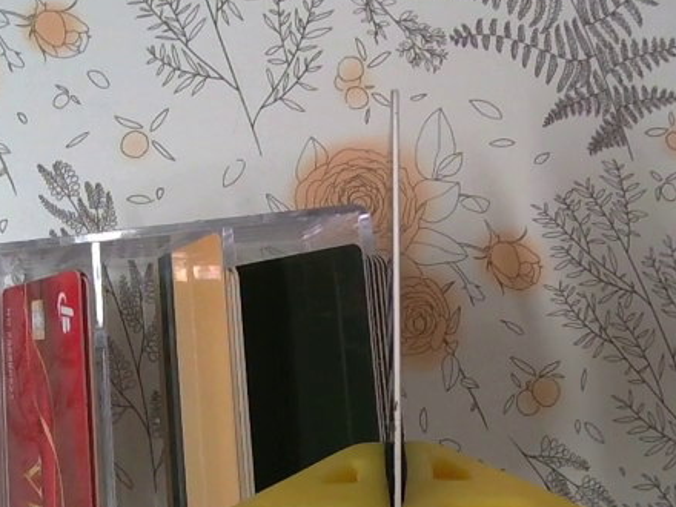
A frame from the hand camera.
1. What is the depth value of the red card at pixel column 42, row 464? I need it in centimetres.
16.2 cm
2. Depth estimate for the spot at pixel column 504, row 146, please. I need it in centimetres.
20.8 cm
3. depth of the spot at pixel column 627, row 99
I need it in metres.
0.211 m
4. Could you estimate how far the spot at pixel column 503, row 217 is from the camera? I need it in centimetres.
20.6 cm
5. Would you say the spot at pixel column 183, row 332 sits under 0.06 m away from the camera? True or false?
False
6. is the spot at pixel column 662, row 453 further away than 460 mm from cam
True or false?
False
